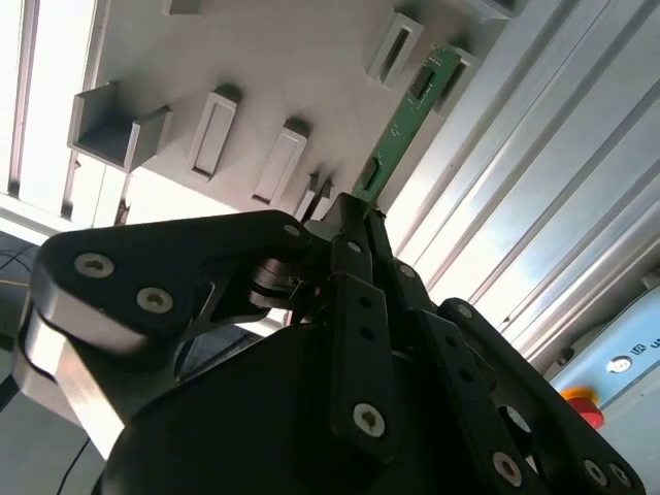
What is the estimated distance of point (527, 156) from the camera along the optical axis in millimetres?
270

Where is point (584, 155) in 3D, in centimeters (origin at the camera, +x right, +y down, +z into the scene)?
(16.9, -5.9, 26.8)

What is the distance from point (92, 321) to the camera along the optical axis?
0.07 metres

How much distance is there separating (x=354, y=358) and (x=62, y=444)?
175.2 cm

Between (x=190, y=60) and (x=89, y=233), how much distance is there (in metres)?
0.20

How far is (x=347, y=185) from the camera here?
28.1cm

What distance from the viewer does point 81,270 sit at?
0.07 meters

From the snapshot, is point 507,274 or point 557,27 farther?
point 507,274

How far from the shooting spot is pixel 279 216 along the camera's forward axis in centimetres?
12.0

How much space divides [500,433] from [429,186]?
22.7 cm

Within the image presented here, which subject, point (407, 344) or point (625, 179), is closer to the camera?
point (407, 344)

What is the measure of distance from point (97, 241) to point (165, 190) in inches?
9.21

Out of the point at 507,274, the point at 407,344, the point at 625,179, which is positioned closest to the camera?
the point at 407,344

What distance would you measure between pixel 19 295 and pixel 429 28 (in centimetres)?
165.9

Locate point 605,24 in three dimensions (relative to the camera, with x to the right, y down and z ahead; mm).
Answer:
(158, -125, 230)

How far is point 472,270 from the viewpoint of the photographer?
1.048 ft

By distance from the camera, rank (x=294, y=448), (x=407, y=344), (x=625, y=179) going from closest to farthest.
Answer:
(x=294, y=448) → (x=407, y=344) → (x=625, y=179)

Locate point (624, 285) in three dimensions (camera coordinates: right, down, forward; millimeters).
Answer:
(232, 32, 317)

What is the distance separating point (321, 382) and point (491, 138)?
0.24m

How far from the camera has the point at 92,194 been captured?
11.96 inches

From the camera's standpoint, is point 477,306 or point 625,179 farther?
point 477,306

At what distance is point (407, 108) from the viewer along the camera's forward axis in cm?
15.9

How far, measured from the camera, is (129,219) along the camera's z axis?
31.2 cm
